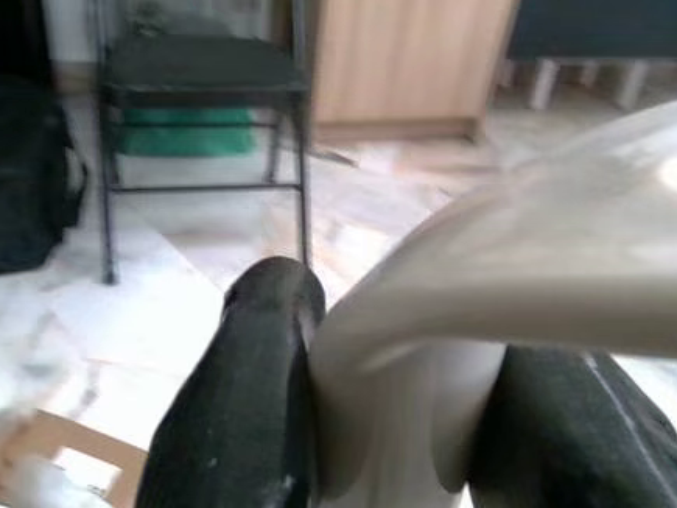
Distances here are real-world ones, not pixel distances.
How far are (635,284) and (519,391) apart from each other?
0.018 m

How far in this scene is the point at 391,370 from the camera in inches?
2.44

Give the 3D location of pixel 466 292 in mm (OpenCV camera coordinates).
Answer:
(13, 4, 64)

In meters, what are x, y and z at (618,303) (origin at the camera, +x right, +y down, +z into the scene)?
(0.026, 0.005, 0.060)

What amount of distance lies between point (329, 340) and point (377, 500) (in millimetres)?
25

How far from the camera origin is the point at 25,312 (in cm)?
109.4

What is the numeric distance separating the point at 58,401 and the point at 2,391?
0.092 m

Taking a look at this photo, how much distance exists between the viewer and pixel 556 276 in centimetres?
6.1

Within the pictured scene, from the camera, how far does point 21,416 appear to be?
908 millimetres

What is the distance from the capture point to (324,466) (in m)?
0.075

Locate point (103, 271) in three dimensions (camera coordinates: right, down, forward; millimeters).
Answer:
(-472, 35, 1221)

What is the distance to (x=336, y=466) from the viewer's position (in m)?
0.074

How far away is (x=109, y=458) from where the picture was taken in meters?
0.857

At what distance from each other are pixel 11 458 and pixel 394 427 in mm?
934

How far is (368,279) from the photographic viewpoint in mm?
68

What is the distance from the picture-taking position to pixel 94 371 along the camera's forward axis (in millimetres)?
1004
